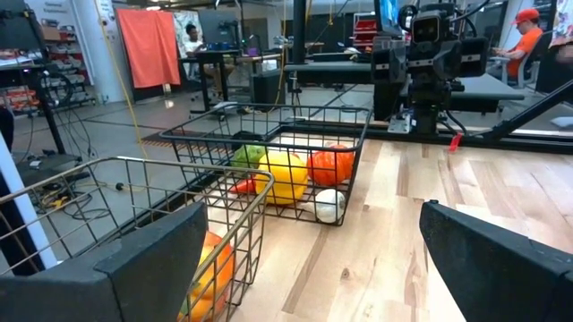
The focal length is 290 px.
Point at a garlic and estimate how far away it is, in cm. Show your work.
Location: (329, 209)
Edge pixels: (315, 214), (343, 196)
Size in pixels = √((343 − 315)² + (214 − 196)²) = 33 px
Real size ≈ 4.6 cm
Depth = focal length × real size / size in pixels = 290 × 4.6 / 33 = 40.4 cm
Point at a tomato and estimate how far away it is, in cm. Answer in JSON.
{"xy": [325, 165], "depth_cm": 47.5}
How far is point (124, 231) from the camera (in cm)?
38.7
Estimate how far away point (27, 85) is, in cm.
244.5
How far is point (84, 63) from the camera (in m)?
5.014
